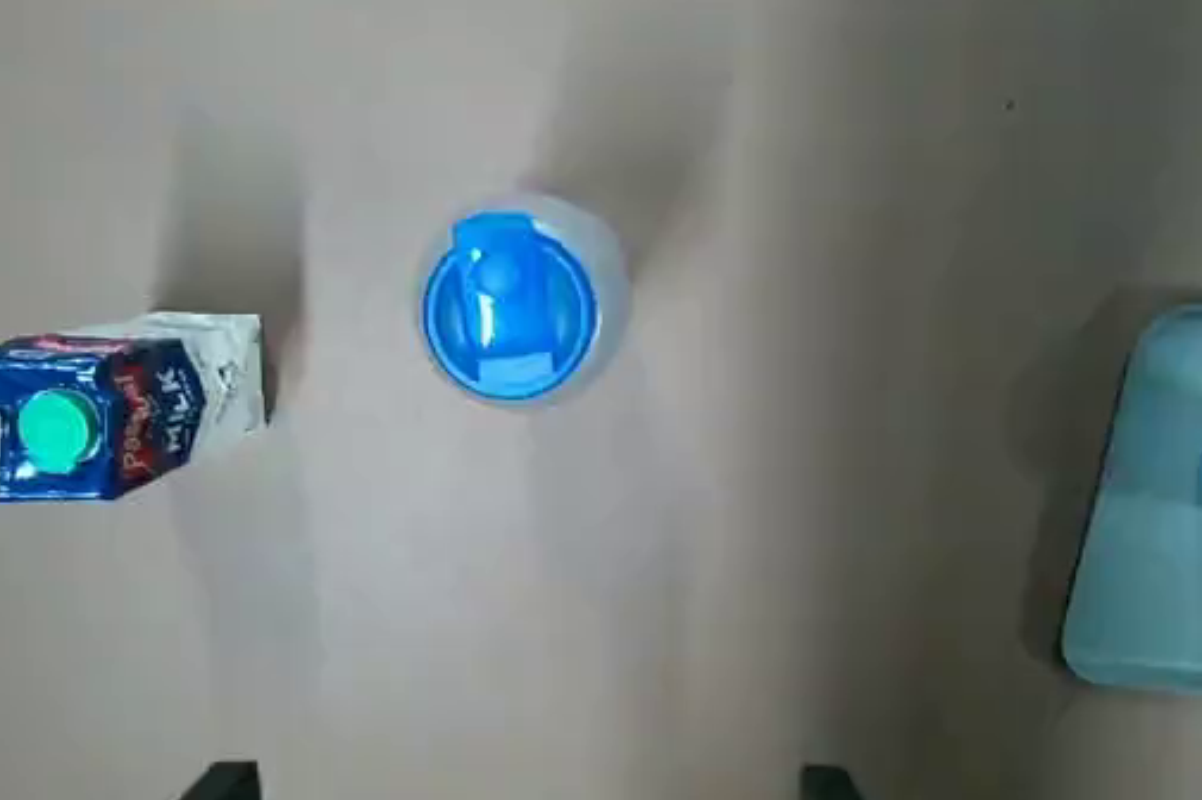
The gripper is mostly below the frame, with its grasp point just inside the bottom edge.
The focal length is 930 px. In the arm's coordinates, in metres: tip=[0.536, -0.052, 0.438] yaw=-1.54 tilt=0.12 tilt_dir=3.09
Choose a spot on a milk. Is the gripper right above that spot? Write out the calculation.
Milk: pixel (91, 410)
Going straight down, the gripper lands at: (590, 391)
Gap right in the picture: about -0.218 m
Gap up in the picture: about 0.019 m, ignoring height (the point only appears below the landing spot because of the viewpoint)
Picture right, in the arm's axes = (cos(yaw), sin(yaw)) = (cos(-1.54), sin(-1.54)) = (0.031, -1.000)
Picture up, in the arm's axes = (-sin(yaw), cos(yaw)) = (1.000, 0.031)
Move = gap right * picture right + gap up * picture up = -0.218 * (0.031, -1.000) + 0.019 * (1.000, 0.031) = (0.012, 0.219) m
Goal = tip + move = (0.536, -0.052) + (0.012, 0.219) = (0.548, 0.167) m
Distance to move = sqrt(0.012^2 + 0.219^2) = 0.219 m
Lined up (within 0.02 m)? 0.219 >= 0.02, so no
